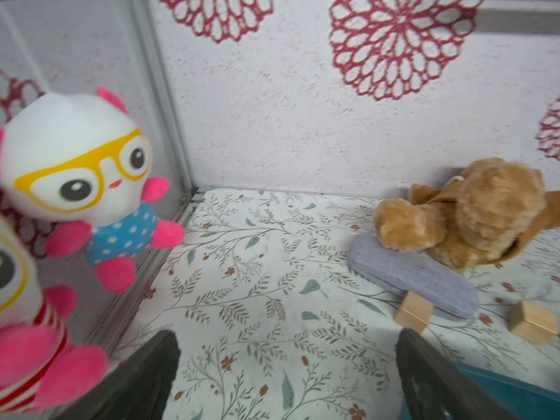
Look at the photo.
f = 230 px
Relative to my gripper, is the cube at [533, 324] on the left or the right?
For the cube at [533, 324], it's right.
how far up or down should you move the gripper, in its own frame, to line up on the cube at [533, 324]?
Move 132 mm down.
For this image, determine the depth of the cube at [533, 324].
It's roughly 253 mm from the lens.
